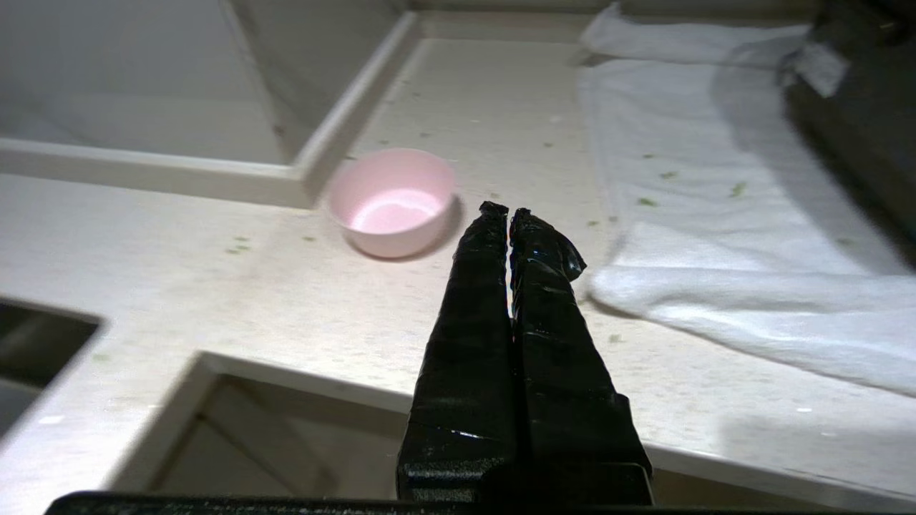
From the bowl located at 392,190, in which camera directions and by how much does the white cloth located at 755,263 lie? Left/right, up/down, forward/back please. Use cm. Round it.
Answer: 31 centimeters to the right, 7 centimeters down and 11 centimeters back
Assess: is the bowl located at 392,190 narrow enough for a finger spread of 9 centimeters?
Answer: nope
